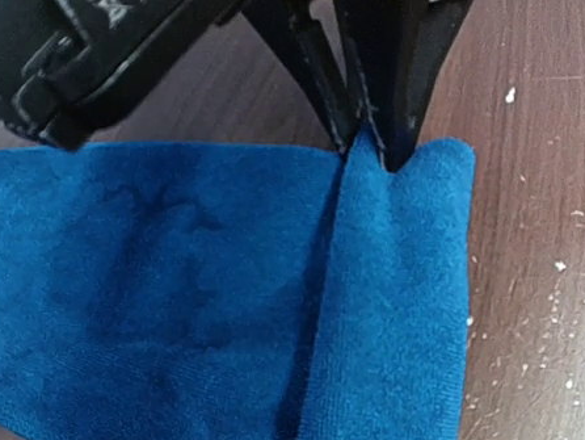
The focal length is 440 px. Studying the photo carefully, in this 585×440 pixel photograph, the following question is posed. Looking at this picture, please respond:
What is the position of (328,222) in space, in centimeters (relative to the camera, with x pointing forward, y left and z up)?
(14.9, -1.2, -0.1)

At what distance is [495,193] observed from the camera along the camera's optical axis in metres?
0.150

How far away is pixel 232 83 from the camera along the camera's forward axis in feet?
0.694

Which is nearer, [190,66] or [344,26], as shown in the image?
[344,26]

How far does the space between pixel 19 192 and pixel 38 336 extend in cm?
9.1

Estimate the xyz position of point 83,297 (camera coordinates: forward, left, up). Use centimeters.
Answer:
(16.5, 8.6, -3.0)

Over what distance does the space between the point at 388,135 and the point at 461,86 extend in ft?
0.228

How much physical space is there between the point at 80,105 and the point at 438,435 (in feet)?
0.357

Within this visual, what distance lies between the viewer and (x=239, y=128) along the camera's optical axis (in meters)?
0.196

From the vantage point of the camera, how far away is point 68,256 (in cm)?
17.8

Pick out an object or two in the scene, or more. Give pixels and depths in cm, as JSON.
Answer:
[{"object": "blue towel", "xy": [146, 290], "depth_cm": 15.8}]

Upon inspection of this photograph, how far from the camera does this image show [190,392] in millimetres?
133

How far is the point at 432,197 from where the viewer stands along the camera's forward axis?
0.134 meters

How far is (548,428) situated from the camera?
110mm

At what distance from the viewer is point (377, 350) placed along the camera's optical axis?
111mm

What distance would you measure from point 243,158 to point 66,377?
11.2 centimetres

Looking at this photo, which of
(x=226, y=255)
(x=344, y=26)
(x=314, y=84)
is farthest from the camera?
(x=226, y=255)

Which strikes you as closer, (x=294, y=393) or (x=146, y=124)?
(x=294, y=393)
